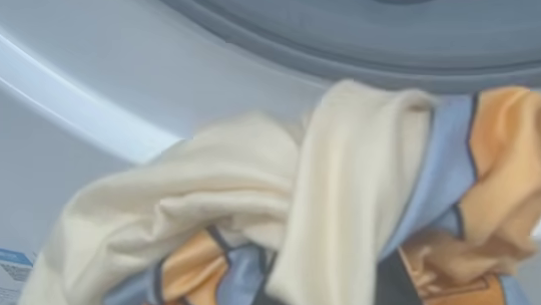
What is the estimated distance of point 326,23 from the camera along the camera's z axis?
214mm

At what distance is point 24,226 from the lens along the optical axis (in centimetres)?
34.4

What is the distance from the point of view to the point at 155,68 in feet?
0.764

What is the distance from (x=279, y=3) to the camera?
0.715ft

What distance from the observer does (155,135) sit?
26.0cm

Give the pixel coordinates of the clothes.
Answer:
[355,200]

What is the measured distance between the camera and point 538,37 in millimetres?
180

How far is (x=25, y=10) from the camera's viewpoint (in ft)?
0.750

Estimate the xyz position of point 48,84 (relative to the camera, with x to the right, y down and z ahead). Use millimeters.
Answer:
(-103, -31, 251)

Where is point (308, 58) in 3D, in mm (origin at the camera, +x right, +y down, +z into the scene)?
(15, -39, 207)

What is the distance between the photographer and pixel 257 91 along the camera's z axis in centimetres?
22.6
